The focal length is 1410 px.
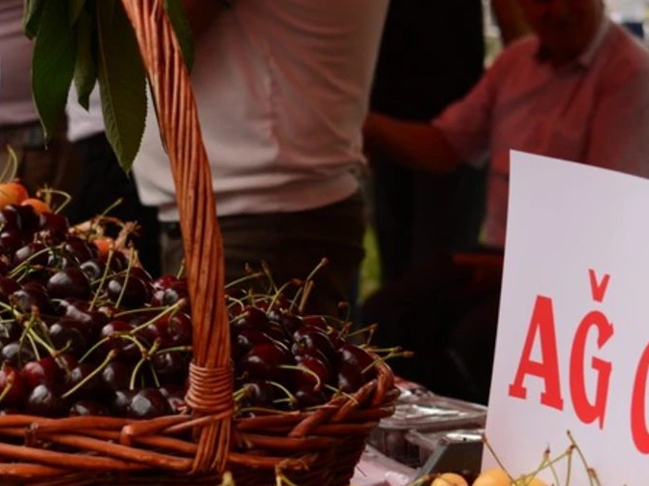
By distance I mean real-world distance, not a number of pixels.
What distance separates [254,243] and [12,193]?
56 centimetres

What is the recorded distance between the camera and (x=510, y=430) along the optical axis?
3.66 ft

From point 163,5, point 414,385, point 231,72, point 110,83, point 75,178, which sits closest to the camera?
point 163,5

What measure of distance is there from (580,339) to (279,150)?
1.30 m

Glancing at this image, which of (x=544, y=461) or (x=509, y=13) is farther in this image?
(x=509, y=13)

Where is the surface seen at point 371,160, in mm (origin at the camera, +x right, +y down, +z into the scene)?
(171, -299, 5151)

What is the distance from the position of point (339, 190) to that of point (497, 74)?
1710 millimetres

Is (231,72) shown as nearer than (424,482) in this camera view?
No

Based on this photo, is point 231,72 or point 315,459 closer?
point 315,459

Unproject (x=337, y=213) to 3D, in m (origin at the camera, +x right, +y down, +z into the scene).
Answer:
(0.02, -0.05, 2.45)

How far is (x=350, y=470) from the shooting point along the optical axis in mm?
1188

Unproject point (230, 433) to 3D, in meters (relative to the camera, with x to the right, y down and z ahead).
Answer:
(-0.07, 0.14, 1.02)

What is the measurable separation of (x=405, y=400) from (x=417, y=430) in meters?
0.19

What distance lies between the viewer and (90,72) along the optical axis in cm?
127

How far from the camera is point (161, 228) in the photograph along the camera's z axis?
8.17 ft

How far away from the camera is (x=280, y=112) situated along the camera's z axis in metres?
2.32

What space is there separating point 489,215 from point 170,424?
3.03 meters

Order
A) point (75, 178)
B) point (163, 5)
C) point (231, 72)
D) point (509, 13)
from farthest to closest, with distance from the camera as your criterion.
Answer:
point (509, 13), point (75, 178), point (231, 72), point (163, 5)

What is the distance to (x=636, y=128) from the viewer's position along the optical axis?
12.1 feet

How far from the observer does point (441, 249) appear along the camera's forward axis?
15.9 feet

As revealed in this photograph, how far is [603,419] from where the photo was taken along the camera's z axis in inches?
40.6

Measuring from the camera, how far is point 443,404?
1.77 metres
